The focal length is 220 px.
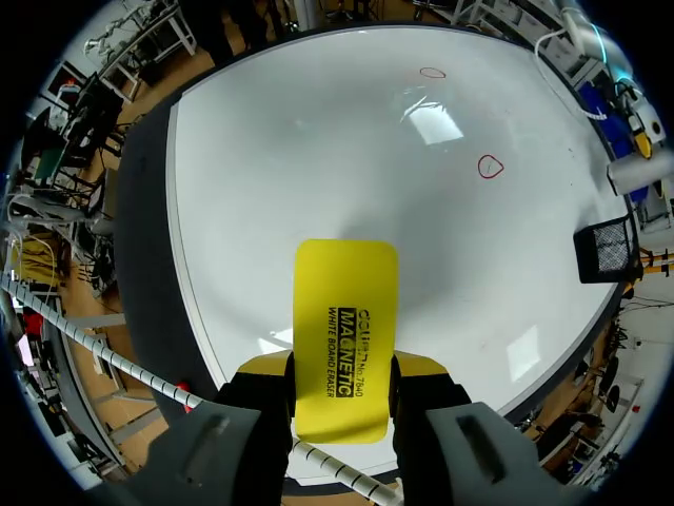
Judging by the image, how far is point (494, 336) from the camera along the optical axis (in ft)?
0.555

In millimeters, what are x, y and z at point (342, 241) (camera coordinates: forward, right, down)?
(99, 0, -7)

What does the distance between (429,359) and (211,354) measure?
200mm

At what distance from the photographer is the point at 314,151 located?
0.192 meters

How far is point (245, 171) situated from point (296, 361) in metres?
0.184

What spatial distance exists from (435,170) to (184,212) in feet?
0.857

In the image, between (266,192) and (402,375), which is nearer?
(402,375)

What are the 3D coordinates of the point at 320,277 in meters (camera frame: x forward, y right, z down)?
(0.095, -0.009, 0.008)

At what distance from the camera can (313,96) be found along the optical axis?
0.200 meters

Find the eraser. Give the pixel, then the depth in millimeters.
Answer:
(347, 306), 93 millimeters

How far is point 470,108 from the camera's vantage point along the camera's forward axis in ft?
0.632

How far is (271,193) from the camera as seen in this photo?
0.190 metres

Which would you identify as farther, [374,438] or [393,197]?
[393,197]

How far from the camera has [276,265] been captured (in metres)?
0.183

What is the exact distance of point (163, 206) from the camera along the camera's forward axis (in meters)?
0.197

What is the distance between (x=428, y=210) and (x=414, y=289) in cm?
7.0

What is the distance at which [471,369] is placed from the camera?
0.167 m
